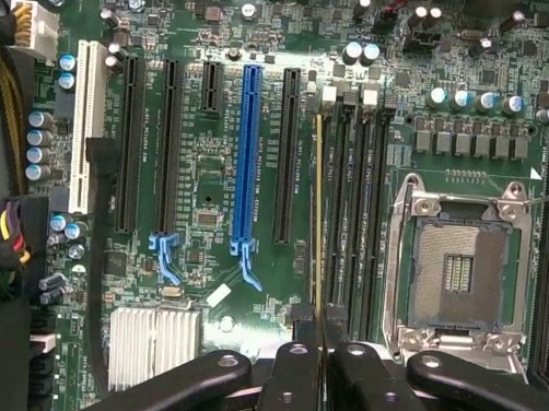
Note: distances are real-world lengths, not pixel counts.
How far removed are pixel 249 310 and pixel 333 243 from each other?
0.057m

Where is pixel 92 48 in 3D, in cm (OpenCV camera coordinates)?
(-8.9, -7.7, 21.0)

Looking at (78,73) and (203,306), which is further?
(203,306)

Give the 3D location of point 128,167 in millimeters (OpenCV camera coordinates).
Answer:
(-74, -19, 220)

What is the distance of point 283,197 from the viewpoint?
22.3 cm

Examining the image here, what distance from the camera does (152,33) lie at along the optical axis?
223 millimetres

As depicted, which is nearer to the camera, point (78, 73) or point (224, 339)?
point (78, 73)

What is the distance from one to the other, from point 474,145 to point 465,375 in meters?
0.155

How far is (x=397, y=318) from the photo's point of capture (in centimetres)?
22.8

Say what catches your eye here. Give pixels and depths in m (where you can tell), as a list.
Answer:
- empty processor socket (458,270): 0.227 m
- ram (318,237)

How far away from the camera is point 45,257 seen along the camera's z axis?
0.232 metres

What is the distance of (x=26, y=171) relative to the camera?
0.724ft

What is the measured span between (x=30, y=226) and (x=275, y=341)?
136 mm

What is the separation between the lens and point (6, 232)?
19.7 centimetres

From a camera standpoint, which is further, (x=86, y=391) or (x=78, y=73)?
(x=86, y=391)

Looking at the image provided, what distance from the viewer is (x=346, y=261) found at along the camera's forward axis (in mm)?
227

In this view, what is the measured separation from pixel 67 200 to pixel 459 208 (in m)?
0.206

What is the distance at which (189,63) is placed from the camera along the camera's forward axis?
22.4 cm
